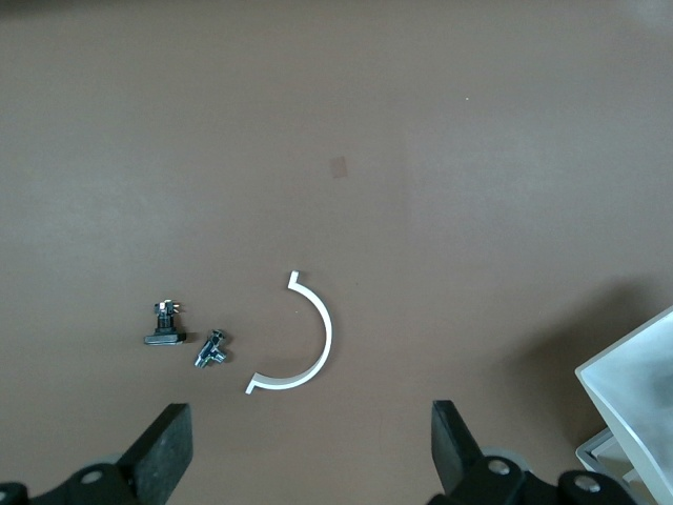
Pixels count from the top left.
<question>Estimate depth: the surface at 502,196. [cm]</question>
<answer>60.2 cm</answer>
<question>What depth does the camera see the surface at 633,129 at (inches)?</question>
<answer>23.5 in</answer>
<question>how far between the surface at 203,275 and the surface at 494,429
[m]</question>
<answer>0.502 m</answer>
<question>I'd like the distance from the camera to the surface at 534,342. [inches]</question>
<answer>24.2 in</answer>
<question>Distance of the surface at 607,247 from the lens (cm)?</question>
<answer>60.7 cm</answer>
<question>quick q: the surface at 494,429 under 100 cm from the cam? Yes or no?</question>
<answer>yes</answer>
